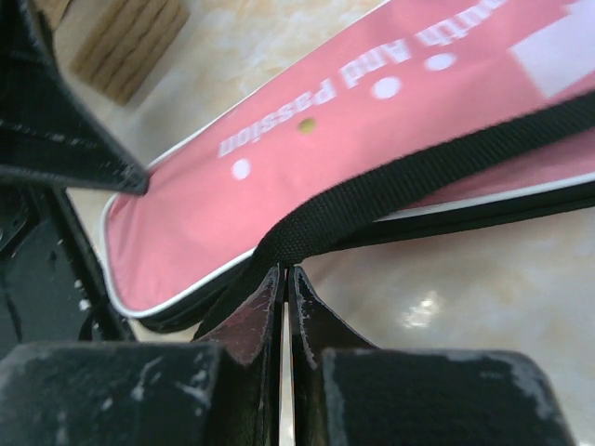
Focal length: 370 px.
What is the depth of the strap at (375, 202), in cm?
14.0
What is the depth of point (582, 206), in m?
0.139
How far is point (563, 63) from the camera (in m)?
0.137
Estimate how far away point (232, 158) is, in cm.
18.9
